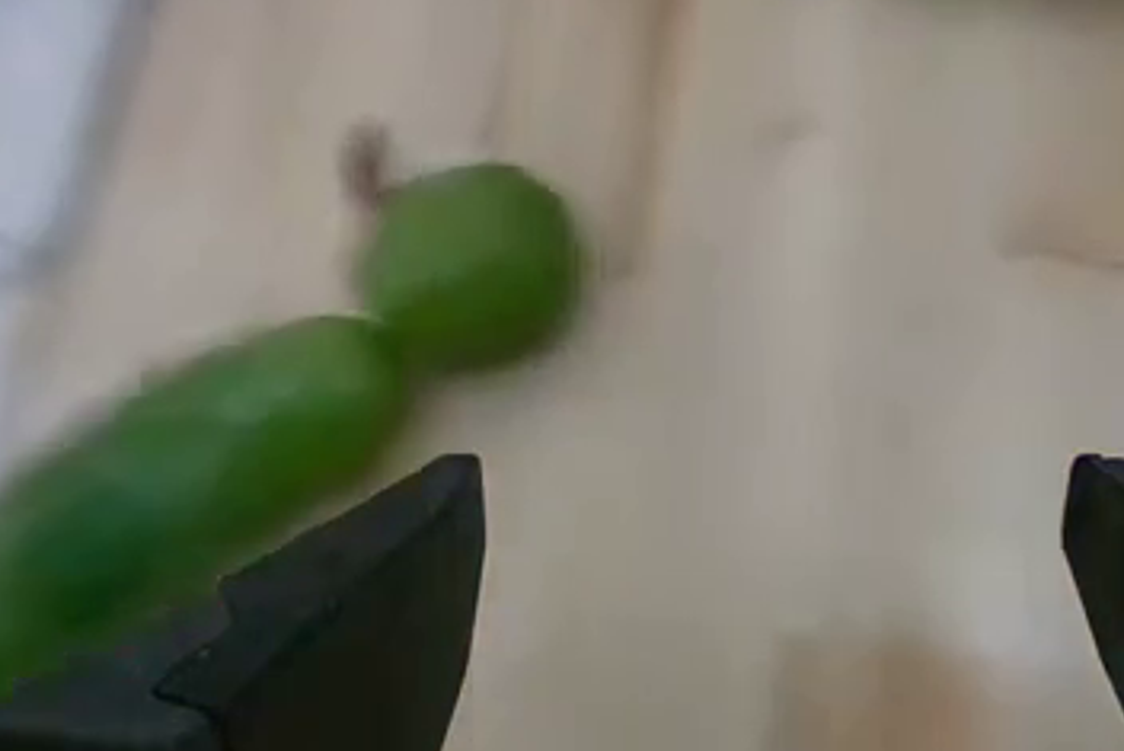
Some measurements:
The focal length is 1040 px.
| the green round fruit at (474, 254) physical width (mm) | 50 |
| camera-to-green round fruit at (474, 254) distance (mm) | 226 |
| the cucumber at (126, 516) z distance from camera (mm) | 224 |
